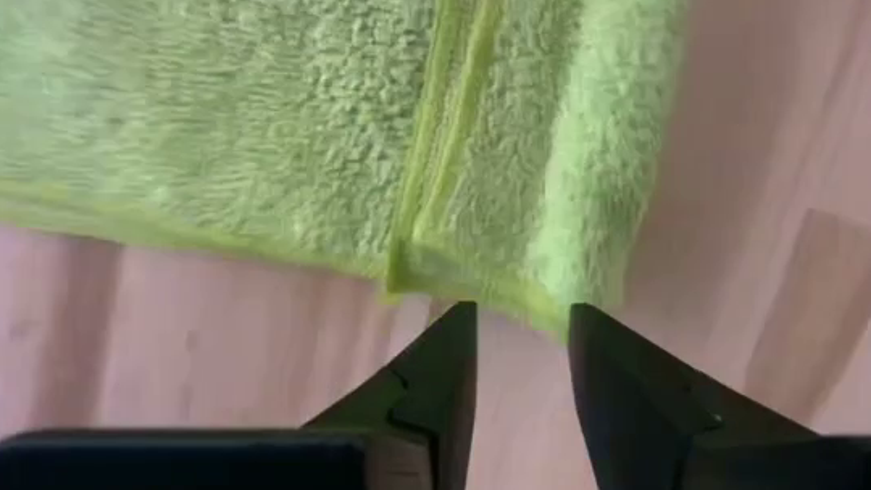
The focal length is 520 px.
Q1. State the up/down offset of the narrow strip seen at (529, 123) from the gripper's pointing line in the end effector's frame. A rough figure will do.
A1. up by 0.04 m

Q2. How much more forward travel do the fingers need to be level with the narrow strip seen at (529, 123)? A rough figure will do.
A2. 0.03 m

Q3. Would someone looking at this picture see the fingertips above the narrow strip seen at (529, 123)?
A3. no

